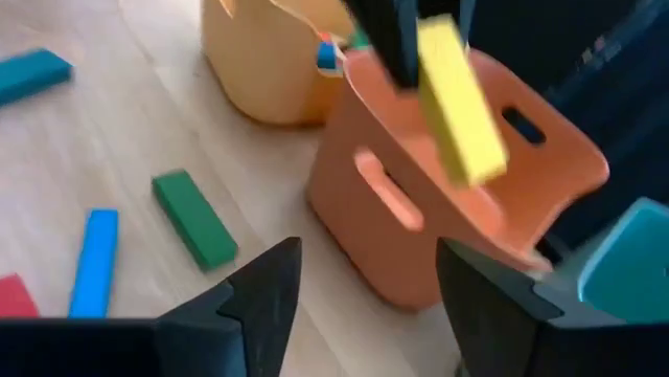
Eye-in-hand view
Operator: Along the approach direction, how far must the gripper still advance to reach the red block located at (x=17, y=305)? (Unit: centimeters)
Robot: Roughly 2.7 centimeters ahead of the tips.
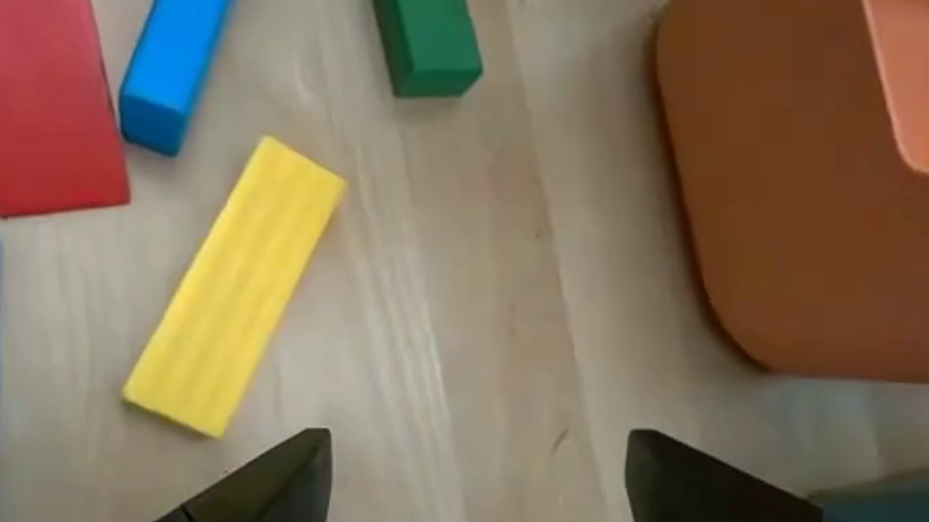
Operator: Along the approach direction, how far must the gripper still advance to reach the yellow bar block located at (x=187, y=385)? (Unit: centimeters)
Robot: Roughly 3.4 centimeters ahead of the tips.
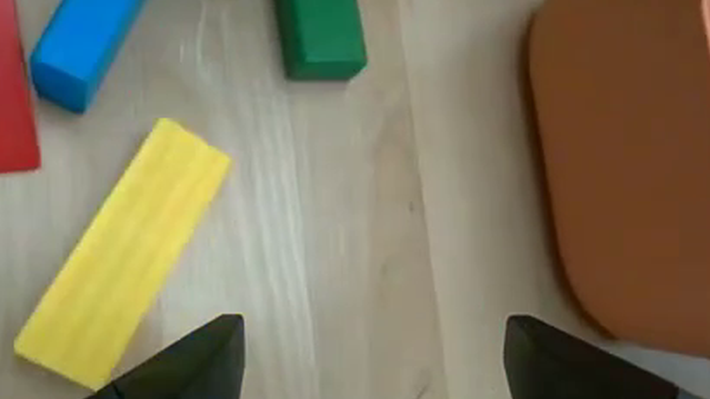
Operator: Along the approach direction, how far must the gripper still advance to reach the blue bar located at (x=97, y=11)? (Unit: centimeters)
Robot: Roughly 5.7 centimeters ahead of the tips.
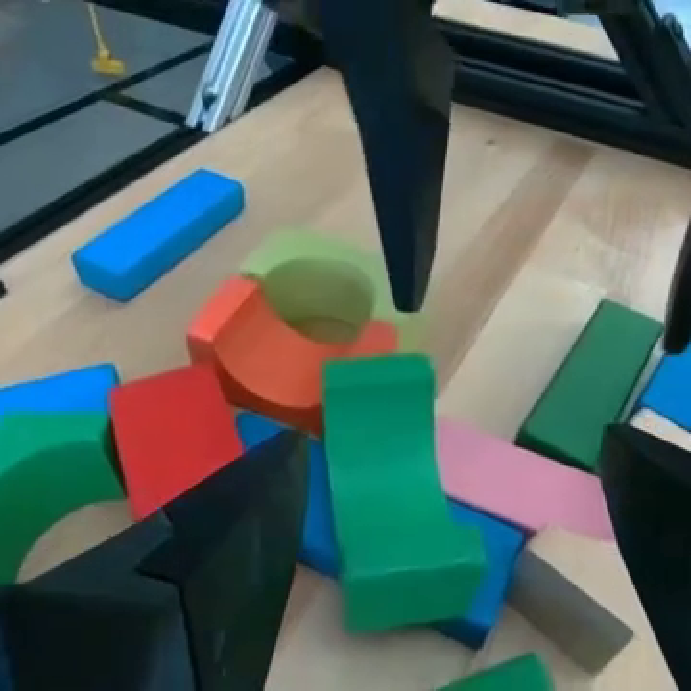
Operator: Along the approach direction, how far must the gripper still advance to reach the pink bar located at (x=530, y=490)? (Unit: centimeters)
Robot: Roughly 5.2 centimeters ahead of the tips.
